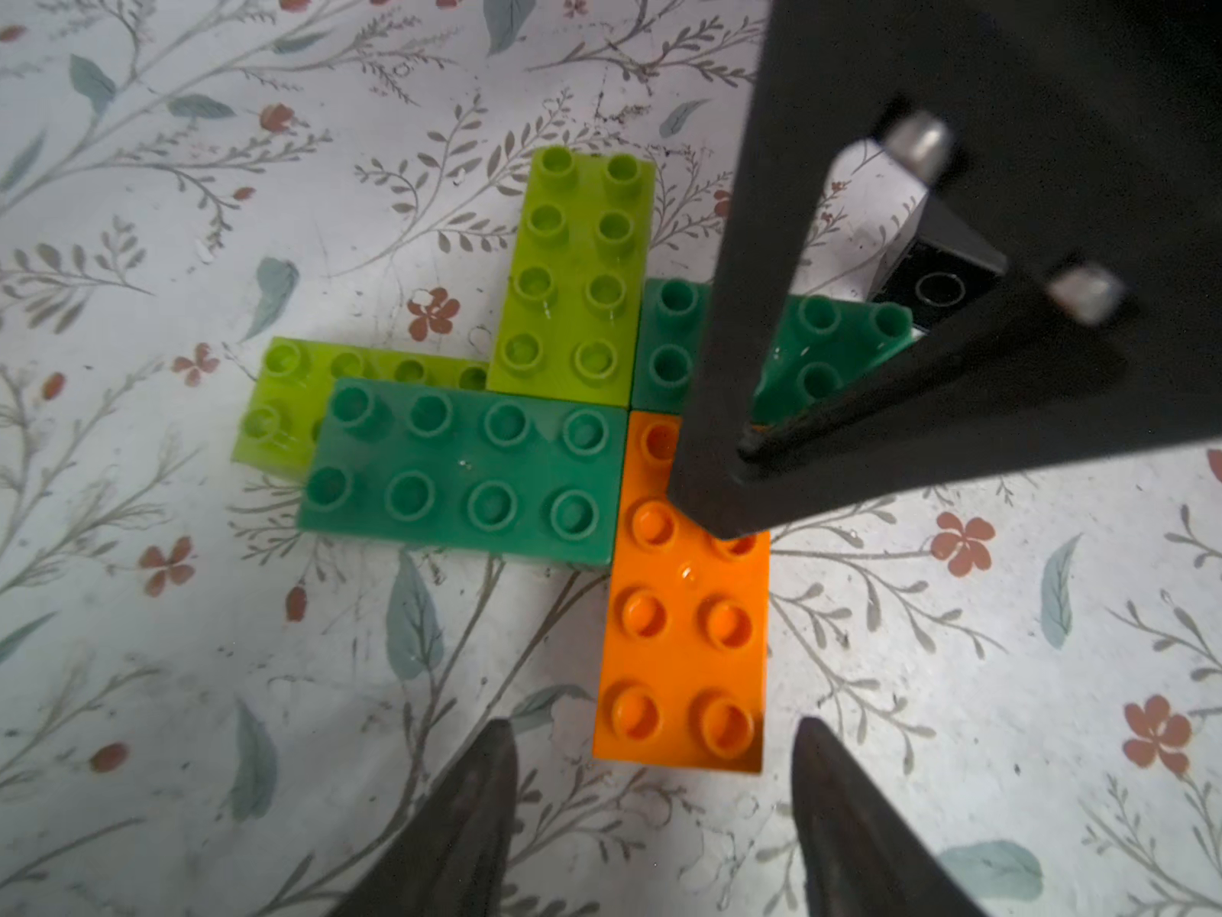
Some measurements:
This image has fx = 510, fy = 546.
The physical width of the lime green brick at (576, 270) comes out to 3.1 centimeters.
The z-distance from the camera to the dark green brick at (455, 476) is 10.5 centimeters.
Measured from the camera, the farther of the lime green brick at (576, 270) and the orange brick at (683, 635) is the lime green brick.
